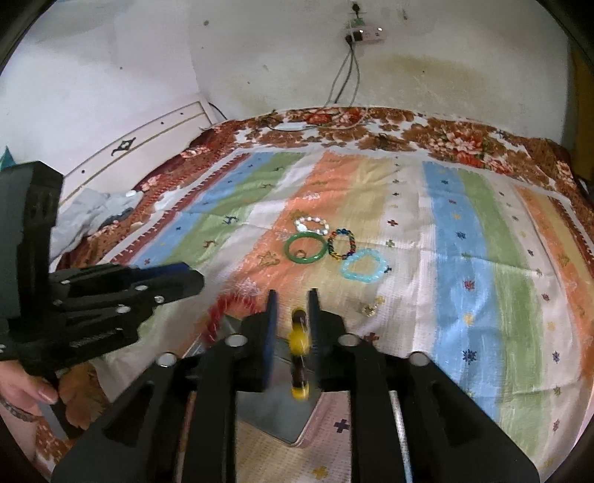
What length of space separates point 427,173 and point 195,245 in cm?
61.0

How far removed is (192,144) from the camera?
1.004 metres

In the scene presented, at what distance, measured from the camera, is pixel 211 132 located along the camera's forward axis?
3.425ft

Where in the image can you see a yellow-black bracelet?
(299, 357)

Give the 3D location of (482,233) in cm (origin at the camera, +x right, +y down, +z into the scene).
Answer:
(36.5, -2.0, 33.9)

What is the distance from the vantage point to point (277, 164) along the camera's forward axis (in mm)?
695

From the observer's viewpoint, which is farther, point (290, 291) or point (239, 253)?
point (239, 253)

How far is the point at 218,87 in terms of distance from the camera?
3.423 ft

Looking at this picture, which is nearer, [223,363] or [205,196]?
[223,363]

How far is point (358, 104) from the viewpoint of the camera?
0.887 metres

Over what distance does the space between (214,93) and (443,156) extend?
123.6 cm

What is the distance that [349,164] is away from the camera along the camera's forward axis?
2.009ft

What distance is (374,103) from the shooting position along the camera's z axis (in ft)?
2.797

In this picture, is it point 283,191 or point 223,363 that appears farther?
point 283,191

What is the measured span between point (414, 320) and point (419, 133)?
2.489ft

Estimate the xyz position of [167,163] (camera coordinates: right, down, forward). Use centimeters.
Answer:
(-58.1, -36.1, 87.3)

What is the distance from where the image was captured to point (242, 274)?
36.0 centimetres

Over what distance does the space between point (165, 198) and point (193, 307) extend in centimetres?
49.1
